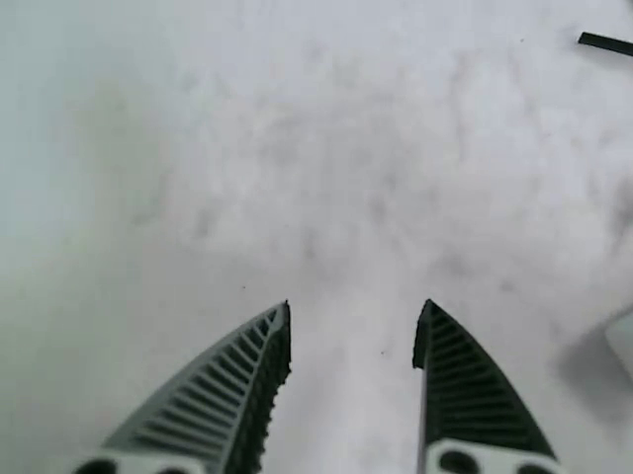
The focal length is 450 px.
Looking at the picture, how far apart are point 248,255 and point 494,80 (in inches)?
4.44

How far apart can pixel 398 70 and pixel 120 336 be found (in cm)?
15.1

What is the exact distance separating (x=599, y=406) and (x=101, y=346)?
0.18 metres

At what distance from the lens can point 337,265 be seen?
0.17 meters

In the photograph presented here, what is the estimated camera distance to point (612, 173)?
6.11 inches

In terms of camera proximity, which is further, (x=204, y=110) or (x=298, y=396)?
(x=204, y=110)

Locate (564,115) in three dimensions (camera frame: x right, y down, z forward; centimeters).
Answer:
(8.8, -4.4, 16.0)

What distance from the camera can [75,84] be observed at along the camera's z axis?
0.642 feet

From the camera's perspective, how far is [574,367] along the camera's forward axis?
150 millimetres

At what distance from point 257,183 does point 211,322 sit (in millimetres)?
57

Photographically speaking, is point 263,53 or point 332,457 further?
point 263,53

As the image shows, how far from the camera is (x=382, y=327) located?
0.530 feet

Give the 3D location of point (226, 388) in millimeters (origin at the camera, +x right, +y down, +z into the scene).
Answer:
(-19, 31, 93)

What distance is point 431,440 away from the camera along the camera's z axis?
0.286ft

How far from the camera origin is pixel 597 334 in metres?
0.15

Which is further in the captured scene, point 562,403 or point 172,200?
point 172,200

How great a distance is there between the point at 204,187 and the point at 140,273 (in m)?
0.04

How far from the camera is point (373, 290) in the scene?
16.4 cm

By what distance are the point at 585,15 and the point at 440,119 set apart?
0.211 feet

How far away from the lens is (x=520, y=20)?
0.547 feet

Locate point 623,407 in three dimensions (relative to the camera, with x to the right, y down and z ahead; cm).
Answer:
(10.1, 5.6, 14.6)
